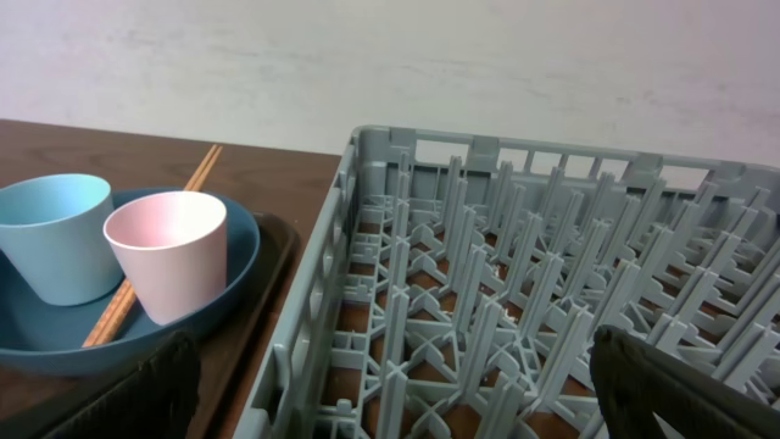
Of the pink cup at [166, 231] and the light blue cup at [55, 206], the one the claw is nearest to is the pink cup.
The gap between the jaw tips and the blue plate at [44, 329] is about 31.7 cm.
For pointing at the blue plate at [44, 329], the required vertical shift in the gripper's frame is down.
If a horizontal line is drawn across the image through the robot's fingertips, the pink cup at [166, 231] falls above it.
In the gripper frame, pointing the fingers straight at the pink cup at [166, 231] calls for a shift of 17.2 cm to the left and 6.5 cm down.
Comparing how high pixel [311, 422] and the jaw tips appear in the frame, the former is lower.
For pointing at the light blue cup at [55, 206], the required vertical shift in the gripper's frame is down.
